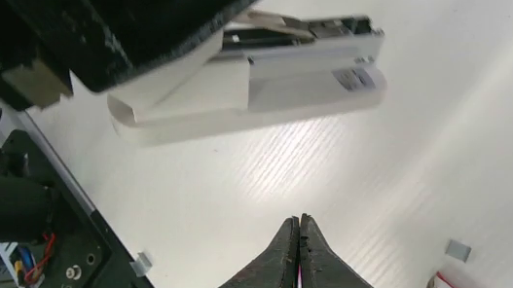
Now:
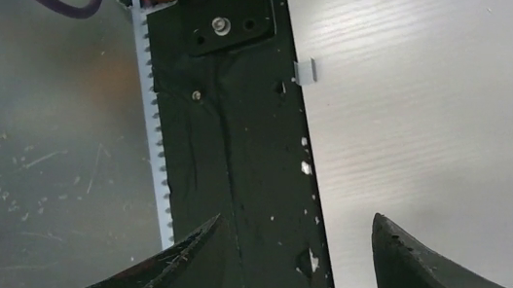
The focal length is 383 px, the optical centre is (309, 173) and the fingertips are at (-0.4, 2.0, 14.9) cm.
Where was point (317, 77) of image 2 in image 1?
[151, 263]
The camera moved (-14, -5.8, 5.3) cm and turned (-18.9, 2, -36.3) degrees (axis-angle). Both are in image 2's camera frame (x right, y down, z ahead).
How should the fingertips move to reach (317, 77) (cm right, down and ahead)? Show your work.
In image 1: (151, 263)
Lens distortion: small
Corrected for the turn = (151, 263) rotated by (18.9, -2, 36.3) degrees = (149, 24)
Parallax in x = 149 - 317 = -168 px
Pixels from centre = 149 - 309 = -160 px
Depth = (focal length × move right - pixels from centre × move ahead) / parallax = (383 × (-14) - (-160) × 5.3) / (-168) = (-5362 - (-848)) / (-168) = -4514 / (-168) = 26.9 cm
Right of the camera = (x - centre x) × depth / focal length = (317 - 309) × 26.9 / 383 = 0.6 cm
Down from the camera = (y - centre y) × depth / focal length = (77 - 173) × 26.9 / 383 = -6.7 cm
Offset = (right, down, depth) - fingertips = (0.6, -6.7, 26.9) - (-0.4, 2.0, 14.9) = (1.0, -8.7, 12.0) cm
Would closing now pinch that exact spot? no
